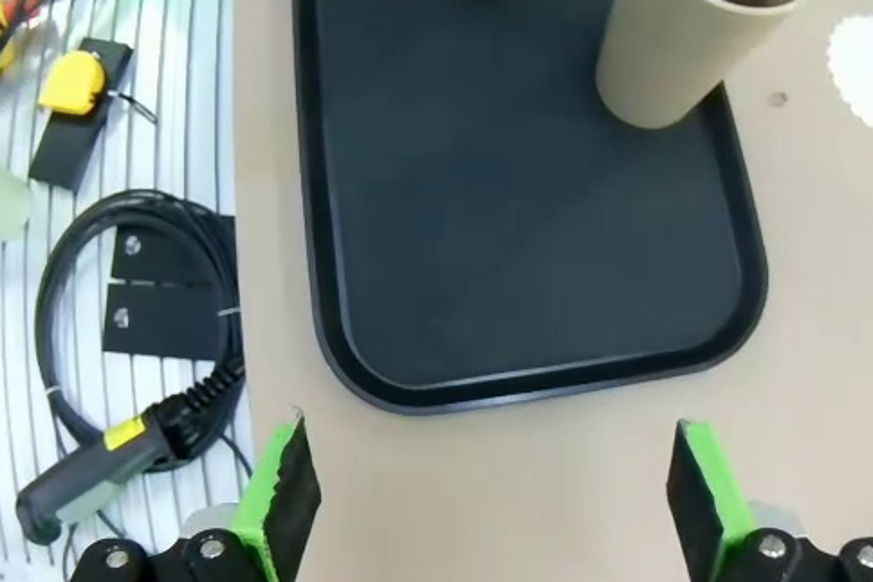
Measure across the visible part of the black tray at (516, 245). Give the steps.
Actual span: about 26.2 cm
Edge pixels: (303, 166), (732, 117)
Span in the image = sqrt((732 - 303)^2 + (166 - 117)^2) = 432 px
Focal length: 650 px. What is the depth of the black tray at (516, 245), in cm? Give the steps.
Depth = focal length * actual span / span in the image = 650 * 26.2 / 432 = 39.4 cm
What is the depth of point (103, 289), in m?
0.510
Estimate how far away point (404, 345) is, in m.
0.361
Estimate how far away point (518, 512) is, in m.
0.348
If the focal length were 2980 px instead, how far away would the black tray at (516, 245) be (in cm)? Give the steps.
Depth = focal length * actual span / span in the image = 2980 * 26.2 / 432 = 180.7 cm
